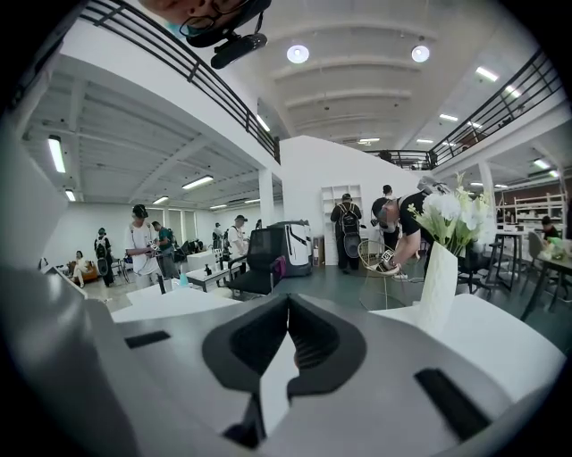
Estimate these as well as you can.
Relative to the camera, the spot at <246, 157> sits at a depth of 246 cm.
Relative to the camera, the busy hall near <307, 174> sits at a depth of 367 cm.
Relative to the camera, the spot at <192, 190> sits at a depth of 452 cm.
